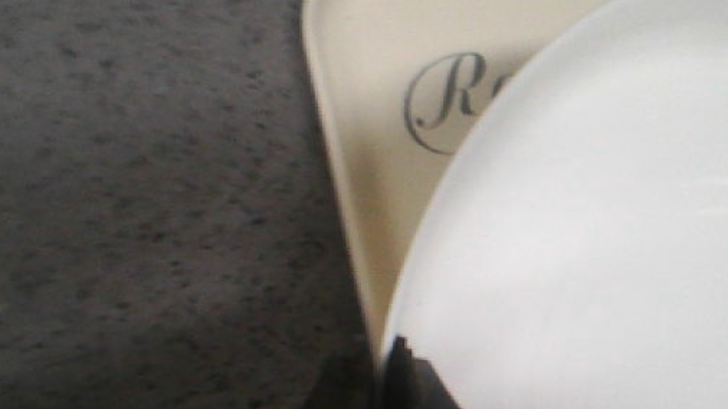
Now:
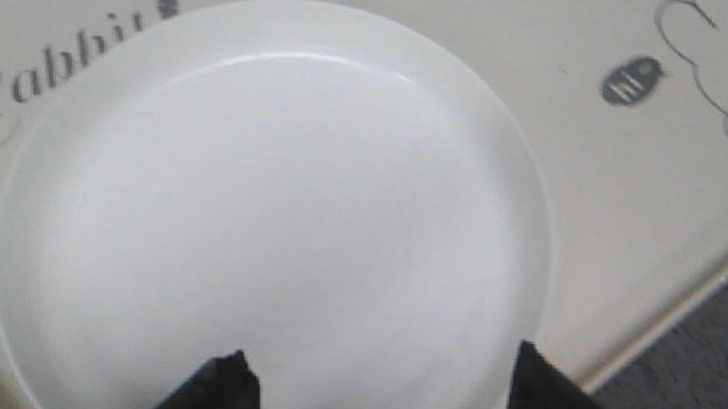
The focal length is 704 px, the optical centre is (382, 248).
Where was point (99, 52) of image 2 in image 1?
hidden
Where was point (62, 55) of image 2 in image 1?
hidden
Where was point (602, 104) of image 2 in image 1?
out of view
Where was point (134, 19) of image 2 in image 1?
hidden
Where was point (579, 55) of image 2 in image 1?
out of view
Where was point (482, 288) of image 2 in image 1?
out of view
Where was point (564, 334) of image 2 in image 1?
out of view
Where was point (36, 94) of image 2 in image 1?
hidden
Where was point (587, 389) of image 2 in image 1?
out of view
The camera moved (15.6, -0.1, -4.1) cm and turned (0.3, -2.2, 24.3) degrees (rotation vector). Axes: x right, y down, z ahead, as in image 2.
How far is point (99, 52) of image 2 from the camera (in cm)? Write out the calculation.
Match in image 1: hidden, so can't triangulate
Depth ≈ 27.1 cm
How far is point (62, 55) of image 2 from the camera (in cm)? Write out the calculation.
Match in image 1: hidden, so can't triangulate
Depth ≈ 26.9 cm
